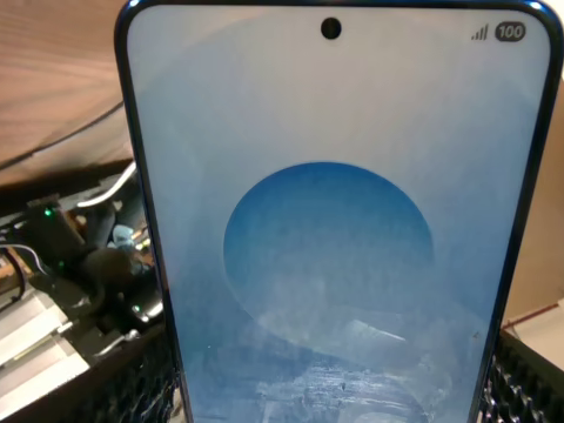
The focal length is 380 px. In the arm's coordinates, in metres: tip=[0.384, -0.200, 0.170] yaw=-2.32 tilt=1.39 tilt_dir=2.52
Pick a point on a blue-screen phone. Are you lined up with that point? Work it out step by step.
Blue-screen phone: at (330, 235)
Spot straight below the gripper: (329, 346)
Gap right in the image ≈ 0.018 m
Gap up in the image ≈ 0.011 m
Image right, in the arm's axes = (cos(yaw), sin(yaw)) = (cos(-2.32), sin(-2.32)) = (-0.681, -0.732)
Image up, in the arm's axes = (-sin(yaw), cos(yaw)) = (0.732, -0.681)
Move = gap right × image right + gap up × image up = 0.018 × (-0.681, -0.732) + 0.011 × (0.732, -0.681) = (-0.004, -0.021) m
New position = tip + move = (0.384, -0.200) + (-0.004, -0.021) = (0.380, -0.221) m
Length of the move = √((-0.004)² + (-0.021)²) = 0.021 m
Lined up (within 0.02 m)? 0.021 ≥ 0.02, so no
